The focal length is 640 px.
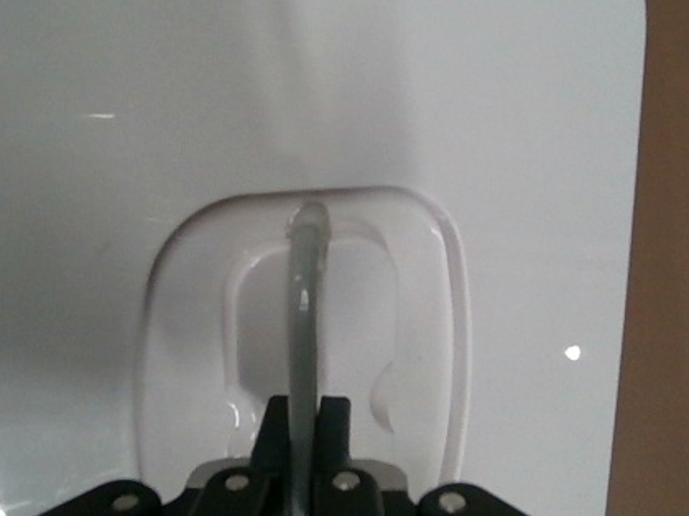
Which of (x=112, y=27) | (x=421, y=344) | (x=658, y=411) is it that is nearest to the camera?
(x=112, y=27)

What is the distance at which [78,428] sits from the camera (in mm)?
166

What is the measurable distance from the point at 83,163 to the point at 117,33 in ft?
0.104

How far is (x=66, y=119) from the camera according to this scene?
147 mm

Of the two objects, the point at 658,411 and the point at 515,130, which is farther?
the point at 658,411

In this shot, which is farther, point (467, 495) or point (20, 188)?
point (20, 188)

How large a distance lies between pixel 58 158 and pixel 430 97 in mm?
96

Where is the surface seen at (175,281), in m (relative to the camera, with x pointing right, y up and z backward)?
(-0.043, -0.006, -0.164)

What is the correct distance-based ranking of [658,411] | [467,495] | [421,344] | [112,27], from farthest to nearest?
[658,411] > [421,344] > [112,27] > [467,495]

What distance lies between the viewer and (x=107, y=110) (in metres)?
0.150

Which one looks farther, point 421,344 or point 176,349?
point 421,344

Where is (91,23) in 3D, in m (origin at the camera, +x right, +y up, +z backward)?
(-0.058, 0.054, -0.142)

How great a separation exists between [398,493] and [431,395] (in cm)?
7.0

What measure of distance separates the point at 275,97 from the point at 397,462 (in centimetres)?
11.3

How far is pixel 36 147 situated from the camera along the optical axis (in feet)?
0.480

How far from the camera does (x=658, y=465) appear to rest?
1.751 ft

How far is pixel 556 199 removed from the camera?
0.623 ft

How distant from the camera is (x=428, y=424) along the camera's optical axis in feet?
0.641

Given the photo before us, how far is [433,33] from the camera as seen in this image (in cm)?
16.7

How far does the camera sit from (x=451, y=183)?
0.591 ft

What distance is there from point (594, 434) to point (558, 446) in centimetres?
1.4

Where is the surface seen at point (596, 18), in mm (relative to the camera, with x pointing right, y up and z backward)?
(72, 68, -176)
